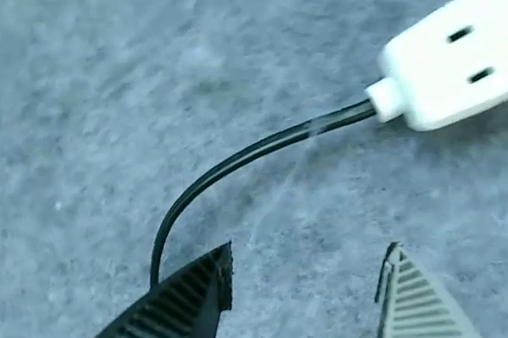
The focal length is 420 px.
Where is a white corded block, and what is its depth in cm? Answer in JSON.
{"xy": [477, 54], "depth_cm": 10.7}
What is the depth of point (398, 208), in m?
0.146
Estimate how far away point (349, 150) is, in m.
0.144
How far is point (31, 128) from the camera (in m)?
0.165
